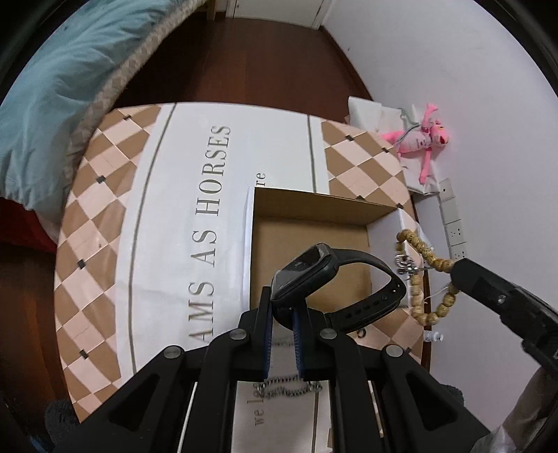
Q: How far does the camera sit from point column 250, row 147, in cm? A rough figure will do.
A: 28 centimeters.
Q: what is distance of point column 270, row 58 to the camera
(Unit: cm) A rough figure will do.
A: 103 centimeters.
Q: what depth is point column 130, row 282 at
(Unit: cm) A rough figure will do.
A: 20 centimeters.
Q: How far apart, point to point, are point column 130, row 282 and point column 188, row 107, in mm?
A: 273 millimeters.
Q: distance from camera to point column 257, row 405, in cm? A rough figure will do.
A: 20 centimeters.
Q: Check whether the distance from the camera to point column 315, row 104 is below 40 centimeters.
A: No.
